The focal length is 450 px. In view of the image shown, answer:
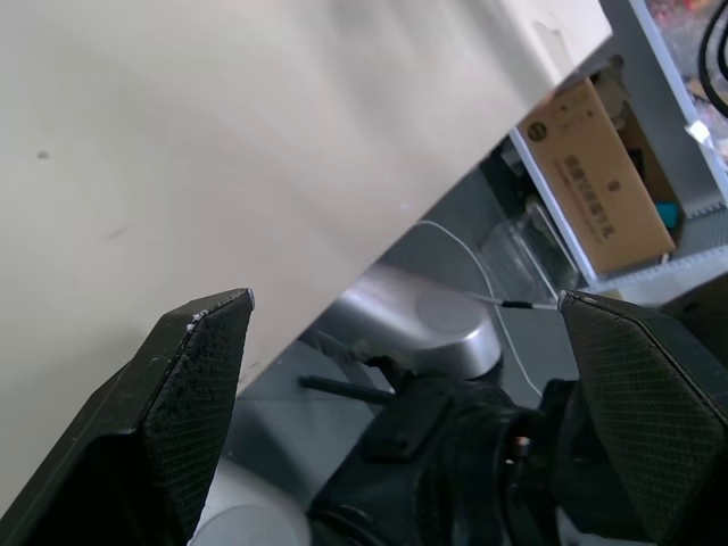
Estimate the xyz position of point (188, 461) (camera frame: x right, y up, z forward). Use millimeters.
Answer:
(-28, -30, 69)

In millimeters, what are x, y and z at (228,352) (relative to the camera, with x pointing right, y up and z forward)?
(-26, -16, 85)

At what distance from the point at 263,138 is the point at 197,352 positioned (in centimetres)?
10.0

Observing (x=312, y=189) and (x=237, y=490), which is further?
(x=237, y=490)

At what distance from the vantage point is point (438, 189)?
217 mm

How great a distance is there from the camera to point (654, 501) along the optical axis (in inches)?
2.70

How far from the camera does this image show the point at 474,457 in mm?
247

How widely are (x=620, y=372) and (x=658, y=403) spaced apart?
0.01 m

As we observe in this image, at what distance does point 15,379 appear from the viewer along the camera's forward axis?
9.0cm

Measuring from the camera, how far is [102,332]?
0.10 meters

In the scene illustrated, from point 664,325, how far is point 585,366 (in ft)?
0.07

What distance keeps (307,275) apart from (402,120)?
104 mm

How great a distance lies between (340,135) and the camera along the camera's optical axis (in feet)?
0.59

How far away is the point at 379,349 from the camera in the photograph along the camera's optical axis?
1.326ft

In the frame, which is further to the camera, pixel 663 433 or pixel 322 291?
pixel 322 291

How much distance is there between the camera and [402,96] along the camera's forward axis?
0.717 feet

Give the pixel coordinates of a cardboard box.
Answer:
(592, 171)

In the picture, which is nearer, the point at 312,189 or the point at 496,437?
the point at 312,189
